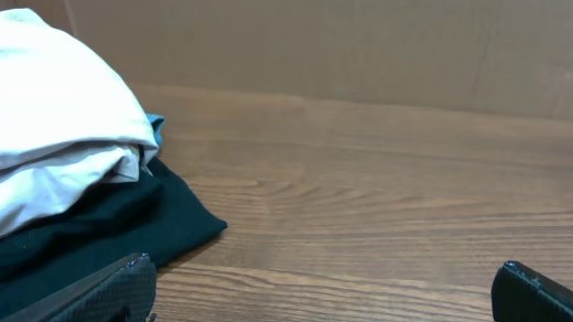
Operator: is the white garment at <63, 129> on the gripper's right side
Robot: no
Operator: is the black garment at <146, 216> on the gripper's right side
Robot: no
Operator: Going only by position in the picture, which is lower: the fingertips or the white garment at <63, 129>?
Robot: In the picture, the fingertips appear lower than the white garment at <63, 129>.
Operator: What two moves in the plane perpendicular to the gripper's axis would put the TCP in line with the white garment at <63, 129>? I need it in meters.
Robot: It's 0.179 meters to the left and 0.023 meters down.
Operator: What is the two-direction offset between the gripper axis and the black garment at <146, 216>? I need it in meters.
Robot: Aligning the claw with the black garment at <146, 216> in gripper coordinates takes 0.148 meters to the left and 0.107 meters down.
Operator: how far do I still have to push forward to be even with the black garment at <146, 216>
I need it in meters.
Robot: 0.166 meters ahead.
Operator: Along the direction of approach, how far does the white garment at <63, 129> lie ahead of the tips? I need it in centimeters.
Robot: Around 15.0 centimeters to go.
